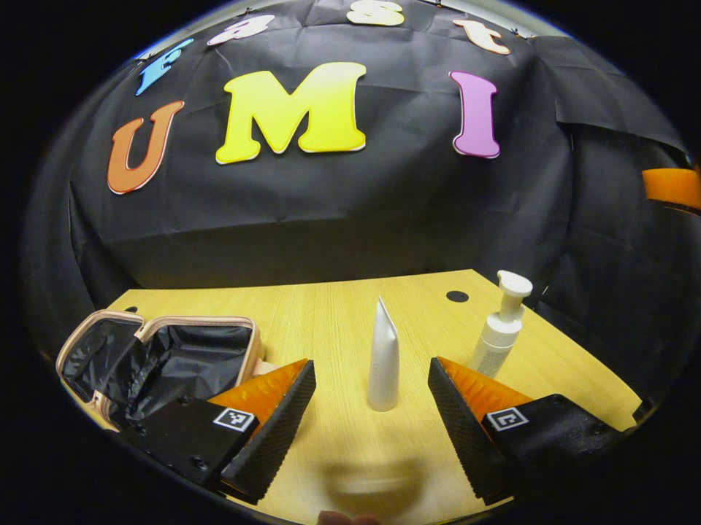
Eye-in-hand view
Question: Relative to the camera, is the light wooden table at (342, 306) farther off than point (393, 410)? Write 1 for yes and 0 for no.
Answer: 1

